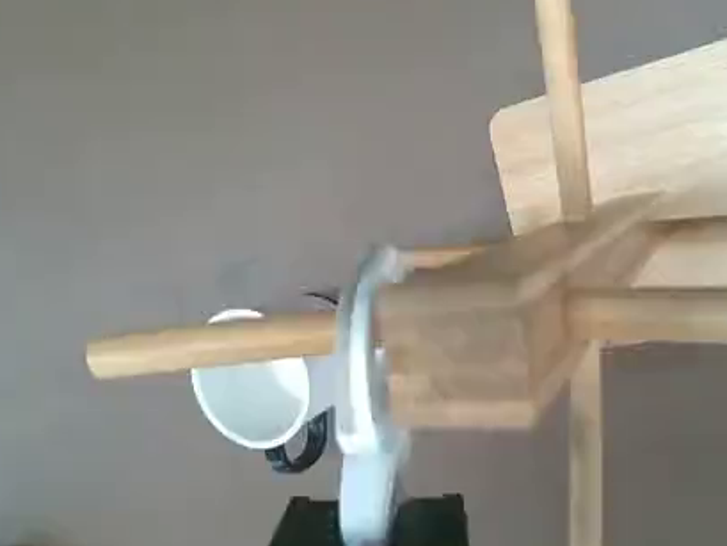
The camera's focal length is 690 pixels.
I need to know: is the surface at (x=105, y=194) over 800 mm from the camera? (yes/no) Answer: no
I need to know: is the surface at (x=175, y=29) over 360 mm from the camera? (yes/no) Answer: yes
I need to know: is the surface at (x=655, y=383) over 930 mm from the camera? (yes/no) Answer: no
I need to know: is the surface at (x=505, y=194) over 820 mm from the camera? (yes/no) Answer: no
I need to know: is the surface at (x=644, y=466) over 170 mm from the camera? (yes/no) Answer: yes
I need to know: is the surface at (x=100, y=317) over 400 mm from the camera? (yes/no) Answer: yes
